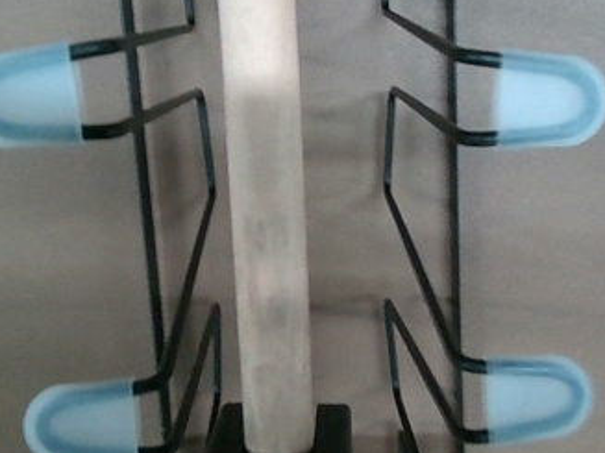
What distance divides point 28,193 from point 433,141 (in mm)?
175

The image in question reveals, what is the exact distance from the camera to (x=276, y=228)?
125 millimetres

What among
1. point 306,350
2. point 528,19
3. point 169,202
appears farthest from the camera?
point 169,202

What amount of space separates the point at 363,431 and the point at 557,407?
0.178 meters

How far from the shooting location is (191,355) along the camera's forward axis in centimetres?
32.5

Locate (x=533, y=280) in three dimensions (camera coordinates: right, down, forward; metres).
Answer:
(0.100, 0.023, 0.308)

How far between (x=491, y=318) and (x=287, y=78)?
0.221m

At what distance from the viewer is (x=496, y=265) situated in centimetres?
30.8

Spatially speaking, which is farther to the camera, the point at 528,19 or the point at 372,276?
the point at 372,276

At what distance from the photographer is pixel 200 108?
29.8 centimetres

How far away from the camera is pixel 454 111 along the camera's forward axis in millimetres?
292

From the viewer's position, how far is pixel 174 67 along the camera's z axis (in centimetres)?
29.6

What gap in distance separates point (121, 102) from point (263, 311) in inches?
7.79

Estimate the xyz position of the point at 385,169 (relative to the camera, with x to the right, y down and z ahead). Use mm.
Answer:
(35, -24, 300)

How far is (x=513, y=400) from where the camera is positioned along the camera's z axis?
163 mm

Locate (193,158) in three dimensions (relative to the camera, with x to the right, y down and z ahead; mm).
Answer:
(-46, -29, 305)

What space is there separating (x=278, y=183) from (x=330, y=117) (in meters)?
0.179

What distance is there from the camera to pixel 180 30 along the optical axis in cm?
29.0

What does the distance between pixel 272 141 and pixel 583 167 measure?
8.40 inches

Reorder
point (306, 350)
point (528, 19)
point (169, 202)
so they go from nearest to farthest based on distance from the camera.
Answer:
point (306, 350) → point (528, 19) → point (169, 202)

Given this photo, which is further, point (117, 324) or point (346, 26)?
point (117, 324)

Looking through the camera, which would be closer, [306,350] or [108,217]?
[306,350]

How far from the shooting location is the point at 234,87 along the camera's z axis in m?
0.120
